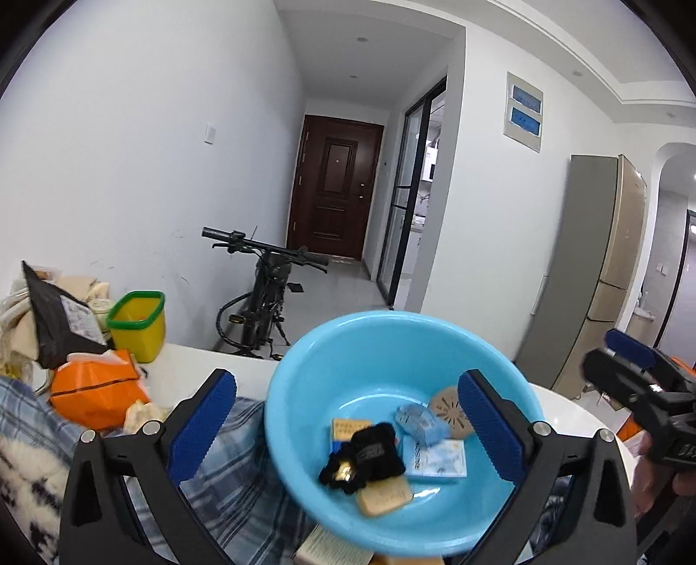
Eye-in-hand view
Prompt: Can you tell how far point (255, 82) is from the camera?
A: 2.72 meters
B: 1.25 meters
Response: B

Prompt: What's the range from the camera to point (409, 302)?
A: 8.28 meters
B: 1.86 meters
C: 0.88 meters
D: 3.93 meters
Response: B

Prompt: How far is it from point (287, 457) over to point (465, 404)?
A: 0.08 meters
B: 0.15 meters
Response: B

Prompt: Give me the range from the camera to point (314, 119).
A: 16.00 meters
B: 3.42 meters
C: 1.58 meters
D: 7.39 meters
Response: B

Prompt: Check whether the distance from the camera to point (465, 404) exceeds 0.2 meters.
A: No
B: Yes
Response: A

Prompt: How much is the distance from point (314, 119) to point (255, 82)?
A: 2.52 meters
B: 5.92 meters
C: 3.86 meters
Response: A

